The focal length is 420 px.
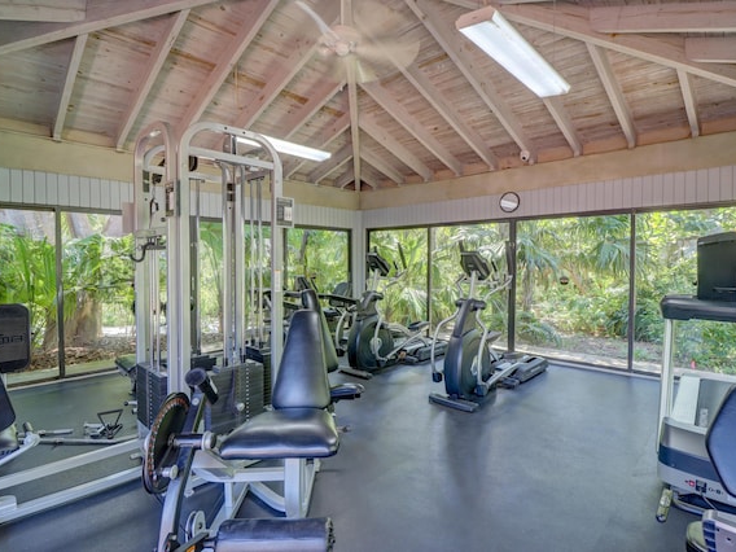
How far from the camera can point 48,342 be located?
16.6 ft

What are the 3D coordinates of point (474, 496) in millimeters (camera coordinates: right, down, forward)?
(664, 1371, 2578)

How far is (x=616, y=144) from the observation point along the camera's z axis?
5.30m

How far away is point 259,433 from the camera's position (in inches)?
82.0

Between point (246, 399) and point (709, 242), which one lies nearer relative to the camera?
point (709, 242)

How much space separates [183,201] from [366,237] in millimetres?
5662

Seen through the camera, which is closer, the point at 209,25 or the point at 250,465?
the point at 250,465

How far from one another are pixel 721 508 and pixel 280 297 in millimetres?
3038

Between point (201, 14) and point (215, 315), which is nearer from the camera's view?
point (201, 14)

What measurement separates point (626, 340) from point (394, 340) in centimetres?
309

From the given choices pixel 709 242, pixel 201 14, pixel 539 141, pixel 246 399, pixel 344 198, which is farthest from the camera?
pixel 344 198

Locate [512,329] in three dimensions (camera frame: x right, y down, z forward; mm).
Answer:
(2167, 806, 6211)

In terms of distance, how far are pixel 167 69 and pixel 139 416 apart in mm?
3595

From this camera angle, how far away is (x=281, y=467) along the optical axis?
2734 mm

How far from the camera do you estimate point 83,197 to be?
16.9 feet

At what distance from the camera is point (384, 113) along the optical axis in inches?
240

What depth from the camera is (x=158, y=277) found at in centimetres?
325

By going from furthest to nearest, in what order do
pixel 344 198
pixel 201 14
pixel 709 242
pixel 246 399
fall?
1. pixel 344 198
2. pixel 201 14
3. pixel 246 399
4. pixel 709 242

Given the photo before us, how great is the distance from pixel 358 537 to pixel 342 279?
5.98 metres

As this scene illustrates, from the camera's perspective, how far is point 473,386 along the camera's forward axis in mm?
4285

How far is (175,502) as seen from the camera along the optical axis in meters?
1.80

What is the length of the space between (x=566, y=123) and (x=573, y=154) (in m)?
0.66

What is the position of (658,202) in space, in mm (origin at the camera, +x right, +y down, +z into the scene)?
(3497, -879, 4943)
